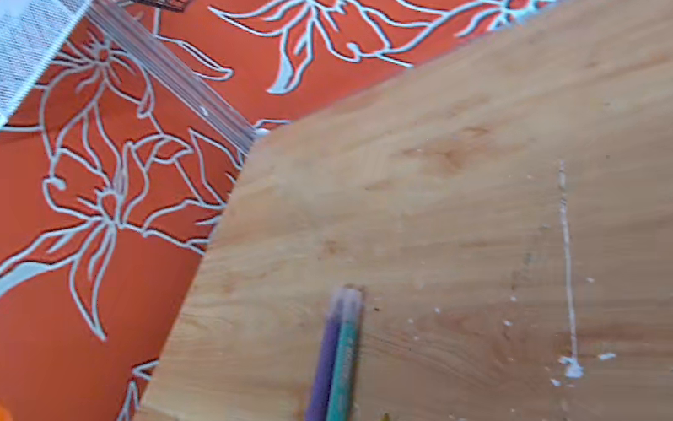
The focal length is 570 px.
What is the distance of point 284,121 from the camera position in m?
0.97

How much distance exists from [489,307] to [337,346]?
0.474 ft

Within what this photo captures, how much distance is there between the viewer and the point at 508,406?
423 mm

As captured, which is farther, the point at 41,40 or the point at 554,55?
the point at 41,40

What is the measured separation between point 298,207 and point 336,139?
10.5 cm

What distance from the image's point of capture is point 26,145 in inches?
29.24

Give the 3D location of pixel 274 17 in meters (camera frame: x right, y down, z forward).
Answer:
(-0.092, -0.259, 0.783)

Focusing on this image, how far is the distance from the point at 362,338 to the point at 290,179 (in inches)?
12.54

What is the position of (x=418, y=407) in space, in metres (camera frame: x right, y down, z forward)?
(0.057, 0.139, 0.469)

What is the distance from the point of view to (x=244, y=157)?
1015 millimetres

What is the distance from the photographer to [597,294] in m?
0.42

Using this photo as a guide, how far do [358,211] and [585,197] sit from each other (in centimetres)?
24.8

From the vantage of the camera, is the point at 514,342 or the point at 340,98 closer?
the point at 514,342

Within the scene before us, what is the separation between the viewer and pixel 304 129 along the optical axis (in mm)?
871

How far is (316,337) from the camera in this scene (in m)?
0.59

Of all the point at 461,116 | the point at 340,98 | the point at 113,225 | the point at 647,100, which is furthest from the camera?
the point at 340,98

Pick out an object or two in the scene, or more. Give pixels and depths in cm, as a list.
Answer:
- purple pen (326,359): 54.6 cm

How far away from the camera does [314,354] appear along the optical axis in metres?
0.58
